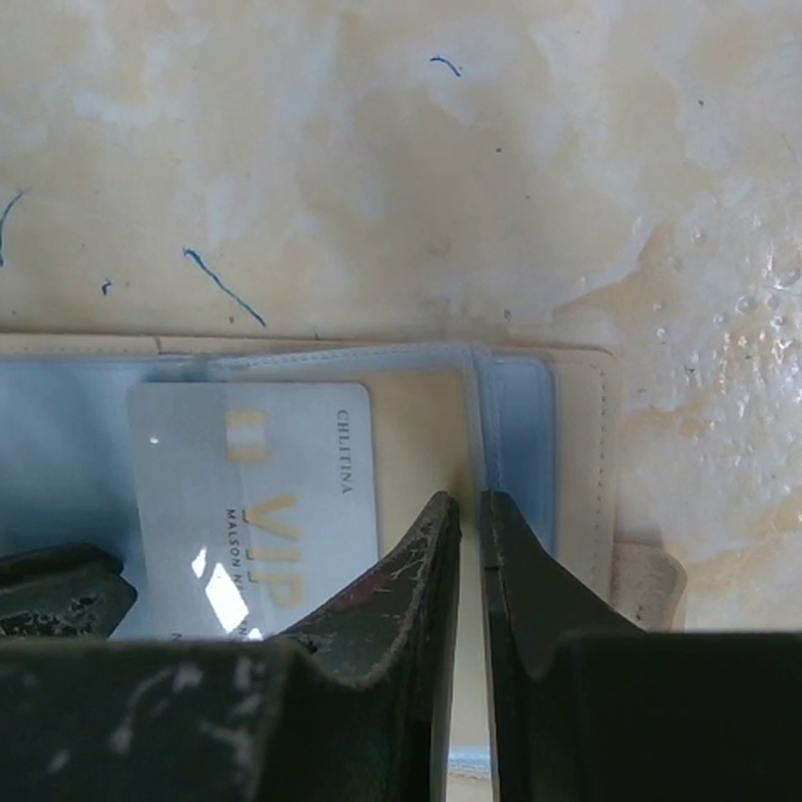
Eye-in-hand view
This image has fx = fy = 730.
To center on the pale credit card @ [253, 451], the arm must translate left.
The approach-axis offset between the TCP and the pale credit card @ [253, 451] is 1.4 cm.
